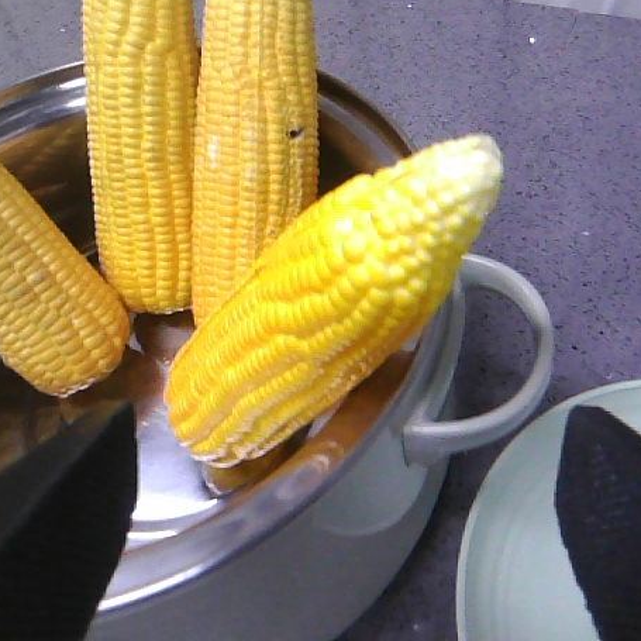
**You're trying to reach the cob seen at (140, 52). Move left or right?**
left

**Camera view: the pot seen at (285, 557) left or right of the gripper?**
left

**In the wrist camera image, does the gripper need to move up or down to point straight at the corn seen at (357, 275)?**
up

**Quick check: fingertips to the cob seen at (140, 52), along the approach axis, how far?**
approximately 18.7 centimeters

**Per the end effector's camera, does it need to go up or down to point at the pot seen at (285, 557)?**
down

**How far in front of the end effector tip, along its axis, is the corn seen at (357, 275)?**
approximately 5.7 centimeters

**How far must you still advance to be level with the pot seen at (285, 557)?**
approximately 5.9 centimeters

